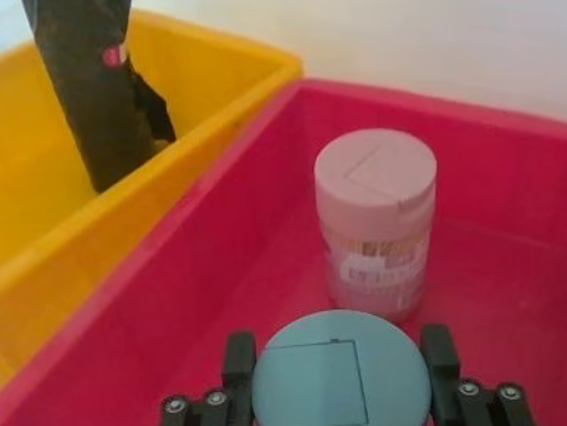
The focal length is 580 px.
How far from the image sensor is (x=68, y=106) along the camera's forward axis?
321 mm

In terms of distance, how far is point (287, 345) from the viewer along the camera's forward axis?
0.533 feet

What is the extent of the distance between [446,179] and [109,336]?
0.580 ft

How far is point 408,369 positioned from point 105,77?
0.228 metres

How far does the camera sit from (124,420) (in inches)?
9.17

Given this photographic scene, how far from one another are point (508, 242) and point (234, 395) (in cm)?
19.4

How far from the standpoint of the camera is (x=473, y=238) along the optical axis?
0.972 ft

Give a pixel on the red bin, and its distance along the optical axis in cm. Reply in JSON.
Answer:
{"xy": [553, 189], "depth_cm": 26.8}

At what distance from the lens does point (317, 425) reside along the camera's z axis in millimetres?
147

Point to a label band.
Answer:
[368,273]

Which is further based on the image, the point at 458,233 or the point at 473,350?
the point at 458,233

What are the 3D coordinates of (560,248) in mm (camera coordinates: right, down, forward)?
(140, 18, 283)

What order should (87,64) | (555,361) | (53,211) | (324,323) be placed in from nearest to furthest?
(324,323)
(555,361)
(87,64)
(53,211)

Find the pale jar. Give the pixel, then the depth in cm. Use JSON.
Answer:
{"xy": [376, 224], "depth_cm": 21.4}

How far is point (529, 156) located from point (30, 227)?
0.281 m

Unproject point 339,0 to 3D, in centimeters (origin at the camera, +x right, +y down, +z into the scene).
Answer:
(3.6, -13.7, 37.5)

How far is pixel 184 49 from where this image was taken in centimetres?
36.9

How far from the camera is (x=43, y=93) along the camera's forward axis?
15.22 inches

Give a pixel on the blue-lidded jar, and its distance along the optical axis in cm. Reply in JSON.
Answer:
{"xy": [332, 392], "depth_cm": 15.2}

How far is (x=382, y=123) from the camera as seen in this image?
0.287 m

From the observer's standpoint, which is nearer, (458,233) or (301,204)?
(458,233)
